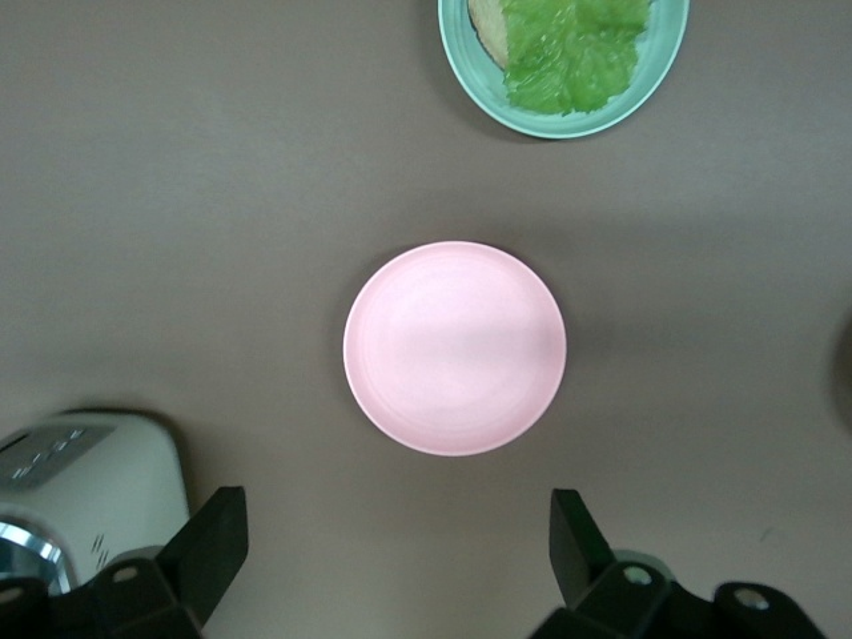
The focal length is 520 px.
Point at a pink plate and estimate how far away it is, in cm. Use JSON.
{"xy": [454, 338], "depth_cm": 48.4}
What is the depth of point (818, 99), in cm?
44.9
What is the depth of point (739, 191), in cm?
46.5
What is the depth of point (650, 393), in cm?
50.8
